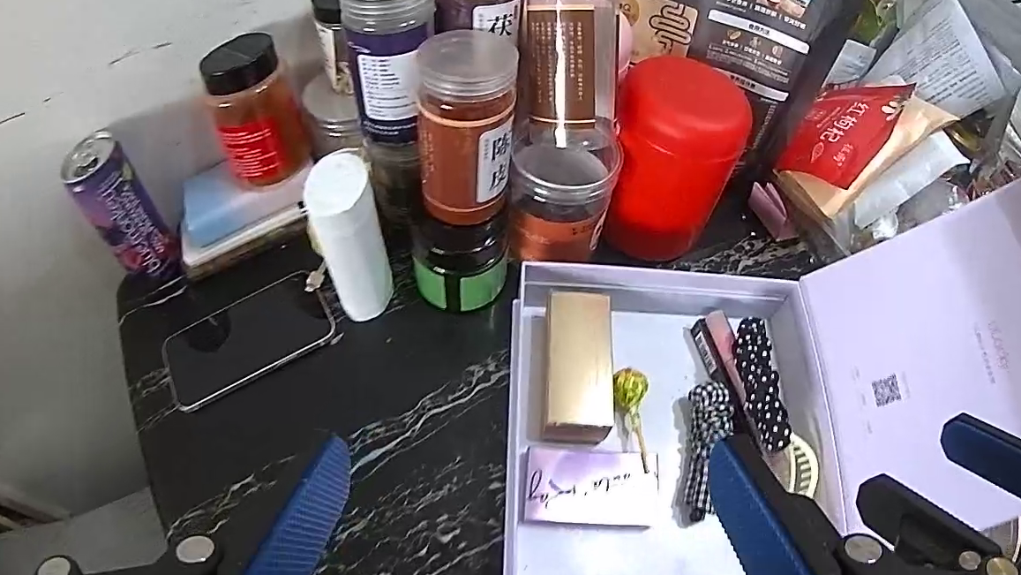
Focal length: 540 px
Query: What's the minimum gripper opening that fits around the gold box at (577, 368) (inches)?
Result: It's about 1.8 inches across.
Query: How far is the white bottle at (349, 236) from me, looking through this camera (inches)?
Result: I'd say 12.6 inches.
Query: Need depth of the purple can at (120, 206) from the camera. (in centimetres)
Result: Around 32.4 centimetres.
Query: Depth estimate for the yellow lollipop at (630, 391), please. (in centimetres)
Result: About 36.3 centimetres from the camera.
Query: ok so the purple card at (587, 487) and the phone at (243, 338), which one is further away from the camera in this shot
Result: I'd go with the phone.
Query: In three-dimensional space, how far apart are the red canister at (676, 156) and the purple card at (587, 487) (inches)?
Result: About 9.0 inches apart.
